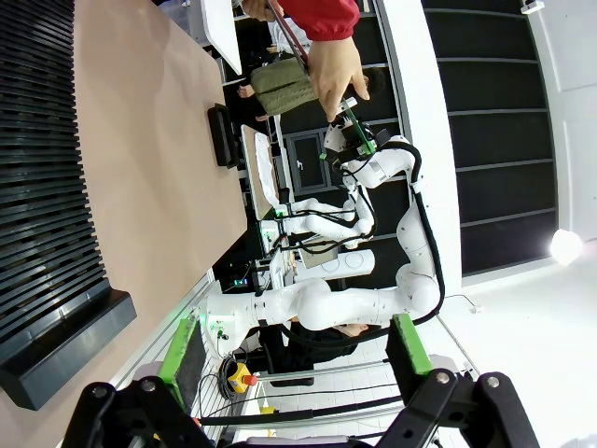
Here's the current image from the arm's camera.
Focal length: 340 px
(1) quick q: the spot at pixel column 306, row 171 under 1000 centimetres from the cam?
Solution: yep
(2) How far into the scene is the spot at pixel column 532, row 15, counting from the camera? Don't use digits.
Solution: three hundred ninety-five centimetres
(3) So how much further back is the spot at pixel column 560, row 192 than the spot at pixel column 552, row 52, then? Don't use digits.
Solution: seventy-nine centimetres
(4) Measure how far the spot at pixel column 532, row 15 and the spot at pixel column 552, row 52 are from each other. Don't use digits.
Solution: eighty-two centimetres
